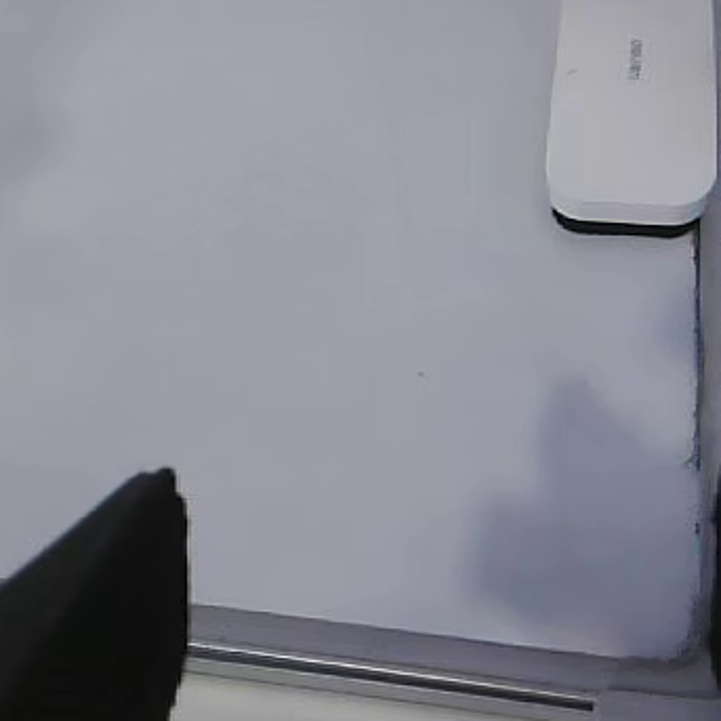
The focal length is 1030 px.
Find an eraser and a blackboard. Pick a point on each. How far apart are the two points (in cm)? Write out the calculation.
Eraser: at (633, 99), depth ≈ 40.2 cm
Blackboard: at (717, 162), depth ≈ 41.2 cm
Difference across the image ≈ 4.2 cm
Depth difference = 41.2 - 40.2 = 1.0 cm
Distance = √(difference across the image² + depth difference²) = √(4.2² + 1.0²) = 4.3 cm
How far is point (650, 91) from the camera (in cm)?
40.4
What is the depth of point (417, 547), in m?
0.32
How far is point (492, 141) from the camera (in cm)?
42.6
